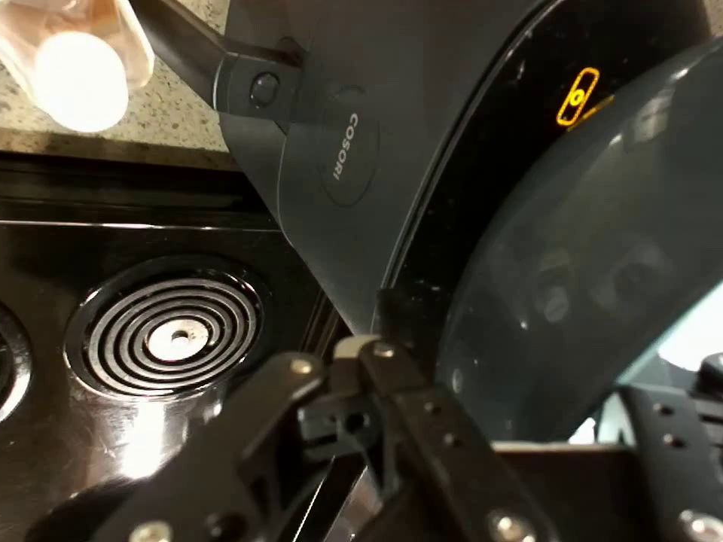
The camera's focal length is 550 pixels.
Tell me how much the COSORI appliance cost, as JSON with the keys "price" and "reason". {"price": null, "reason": "The photo doesn't show what the appliance cost, so I can't tell."}
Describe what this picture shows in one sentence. A dark gray COSORI appliance with a lit yellow symbol sits beside a black stovetop with coil burners and a speckled countertop, with black gripper parts in the foreground.
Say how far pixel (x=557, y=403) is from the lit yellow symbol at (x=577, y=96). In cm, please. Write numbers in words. Thirteen centimetres
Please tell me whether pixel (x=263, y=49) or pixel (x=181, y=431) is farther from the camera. Pixel (x=181, y=431)
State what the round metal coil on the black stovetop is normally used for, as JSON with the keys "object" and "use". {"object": "round metal coil on the stovetop", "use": "heating pots and pans to cook food"}
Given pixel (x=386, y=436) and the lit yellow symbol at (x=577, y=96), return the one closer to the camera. Pixel (x=386, y=436)
